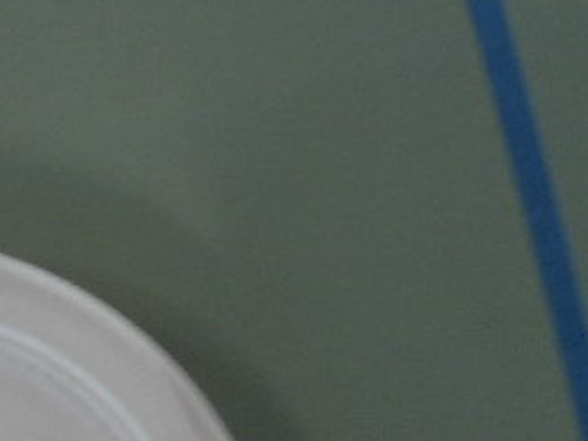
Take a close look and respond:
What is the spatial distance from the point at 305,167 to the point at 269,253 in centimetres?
2.4

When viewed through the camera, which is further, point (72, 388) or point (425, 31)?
point (425, 31)

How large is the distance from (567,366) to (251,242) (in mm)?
89

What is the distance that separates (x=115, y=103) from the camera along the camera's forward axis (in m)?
0.203

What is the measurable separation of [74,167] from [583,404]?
5.70 inches

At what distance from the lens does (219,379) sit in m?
0.204

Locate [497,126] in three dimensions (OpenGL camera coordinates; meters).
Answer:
(0.053, 0.025, -0.223)

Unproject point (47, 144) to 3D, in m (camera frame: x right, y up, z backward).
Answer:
(-0.060, 0.019, -0.199)

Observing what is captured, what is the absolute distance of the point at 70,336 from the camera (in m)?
0.189

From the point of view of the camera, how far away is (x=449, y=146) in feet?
0.723

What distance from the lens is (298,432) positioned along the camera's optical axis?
0.684 ft

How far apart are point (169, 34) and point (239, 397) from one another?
0.092 m

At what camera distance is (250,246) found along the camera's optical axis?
208 mm

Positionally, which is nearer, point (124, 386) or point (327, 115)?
point (124, 386)

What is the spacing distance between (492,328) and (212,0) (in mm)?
111

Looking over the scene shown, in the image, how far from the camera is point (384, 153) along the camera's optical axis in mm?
217

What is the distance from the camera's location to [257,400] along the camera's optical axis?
0.206 m

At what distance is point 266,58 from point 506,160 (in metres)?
0.068

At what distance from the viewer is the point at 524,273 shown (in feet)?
0.734

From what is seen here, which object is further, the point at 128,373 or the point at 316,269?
the point at 316,269

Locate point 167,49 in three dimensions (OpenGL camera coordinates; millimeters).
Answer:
(-32, 43, -206)
